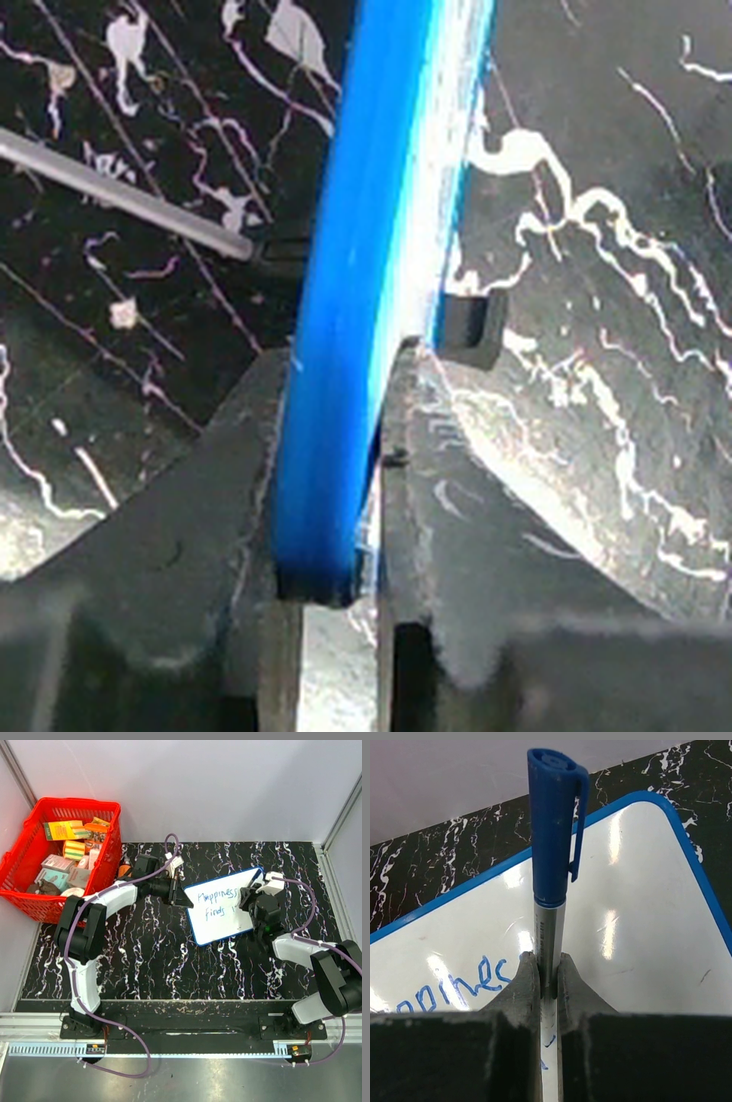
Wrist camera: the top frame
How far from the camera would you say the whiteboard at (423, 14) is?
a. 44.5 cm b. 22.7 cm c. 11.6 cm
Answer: c
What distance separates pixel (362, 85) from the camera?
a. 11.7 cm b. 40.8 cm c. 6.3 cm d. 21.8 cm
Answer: a
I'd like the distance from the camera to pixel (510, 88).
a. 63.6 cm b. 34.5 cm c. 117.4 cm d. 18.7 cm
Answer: b
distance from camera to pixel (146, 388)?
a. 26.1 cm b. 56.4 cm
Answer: a
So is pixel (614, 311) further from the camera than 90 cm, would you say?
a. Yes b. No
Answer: b
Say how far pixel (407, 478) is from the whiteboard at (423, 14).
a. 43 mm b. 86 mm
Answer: a
